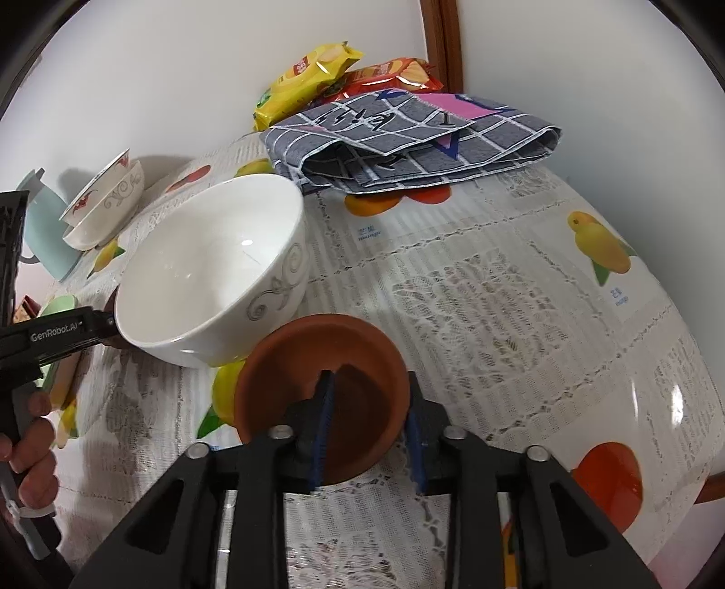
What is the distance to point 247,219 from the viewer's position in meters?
0.159

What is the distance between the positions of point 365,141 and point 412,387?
20.0 cm

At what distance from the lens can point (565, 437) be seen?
93 millimetres

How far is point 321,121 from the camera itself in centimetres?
24.3

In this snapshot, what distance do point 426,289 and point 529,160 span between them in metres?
0.175

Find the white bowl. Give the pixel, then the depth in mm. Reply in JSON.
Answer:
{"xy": [213, 267], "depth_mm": 171}

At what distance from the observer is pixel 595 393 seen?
0.098 meters

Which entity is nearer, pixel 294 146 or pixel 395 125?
pixel 294 146

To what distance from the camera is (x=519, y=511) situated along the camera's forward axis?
48mm

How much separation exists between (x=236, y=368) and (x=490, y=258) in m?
0.163

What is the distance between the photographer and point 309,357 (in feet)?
0.384

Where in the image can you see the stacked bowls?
[104,204]

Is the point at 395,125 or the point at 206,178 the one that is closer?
the point at 395,125

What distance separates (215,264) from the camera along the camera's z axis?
171 millimetres

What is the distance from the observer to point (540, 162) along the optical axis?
0.209 metres

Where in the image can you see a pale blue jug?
(41, 227)

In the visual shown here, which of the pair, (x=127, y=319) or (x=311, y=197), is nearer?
(x=127, y=319)

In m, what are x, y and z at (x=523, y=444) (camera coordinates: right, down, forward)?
(0.068, 0.059, 0.098)

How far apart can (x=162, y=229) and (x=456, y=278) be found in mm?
191

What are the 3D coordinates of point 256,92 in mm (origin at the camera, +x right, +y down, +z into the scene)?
(-202, -392, 363)
